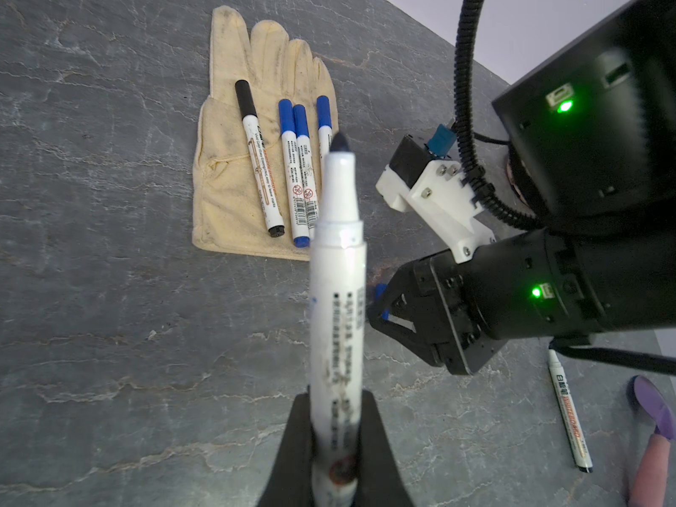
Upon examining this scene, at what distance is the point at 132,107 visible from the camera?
22.2 centimetres

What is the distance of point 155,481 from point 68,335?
0.097m

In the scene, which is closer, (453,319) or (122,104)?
(453,319)

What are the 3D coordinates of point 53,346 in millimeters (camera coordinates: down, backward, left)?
(51, -162, 167)

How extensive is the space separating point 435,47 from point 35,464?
62.9cm

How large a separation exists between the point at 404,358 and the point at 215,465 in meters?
0.171

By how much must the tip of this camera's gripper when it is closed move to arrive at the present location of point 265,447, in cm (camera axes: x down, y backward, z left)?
(7.6, -10.3, 4.6)

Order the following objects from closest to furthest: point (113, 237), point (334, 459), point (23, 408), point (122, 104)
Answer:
point (334, 459)
point (23, 408)
point (113, 237)
point (122, 104)

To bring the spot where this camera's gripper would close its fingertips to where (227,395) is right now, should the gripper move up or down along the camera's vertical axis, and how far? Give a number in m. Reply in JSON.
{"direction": "down", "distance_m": 0.042}

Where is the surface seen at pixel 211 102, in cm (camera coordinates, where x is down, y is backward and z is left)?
(-12.2, -24.2, 11.0)

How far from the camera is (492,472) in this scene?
0.915 ft

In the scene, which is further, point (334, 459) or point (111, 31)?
point (111, 31)

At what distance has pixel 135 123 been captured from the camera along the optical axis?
8.65 inches

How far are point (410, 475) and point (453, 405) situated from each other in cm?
7.3

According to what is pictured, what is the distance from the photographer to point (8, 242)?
0.165 meters

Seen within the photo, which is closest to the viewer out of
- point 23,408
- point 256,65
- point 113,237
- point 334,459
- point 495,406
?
point 334,459

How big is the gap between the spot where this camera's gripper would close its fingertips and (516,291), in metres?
0.119

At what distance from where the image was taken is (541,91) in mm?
107

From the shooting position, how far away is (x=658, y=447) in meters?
0.378

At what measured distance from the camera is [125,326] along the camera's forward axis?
0.592 ft

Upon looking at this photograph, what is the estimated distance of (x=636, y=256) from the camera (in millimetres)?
119

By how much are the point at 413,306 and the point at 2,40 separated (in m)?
0.338

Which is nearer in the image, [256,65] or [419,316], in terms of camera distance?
[419,316]

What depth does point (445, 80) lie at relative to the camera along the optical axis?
0.458 m

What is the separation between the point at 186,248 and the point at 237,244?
0.037 m

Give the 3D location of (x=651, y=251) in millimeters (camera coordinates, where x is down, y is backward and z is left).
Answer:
(-1, -116, -122)

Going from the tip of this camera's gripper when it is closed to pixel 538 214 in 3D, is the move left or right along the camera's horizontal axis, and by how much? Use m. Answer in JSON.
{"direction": "right", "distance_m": 0.099}
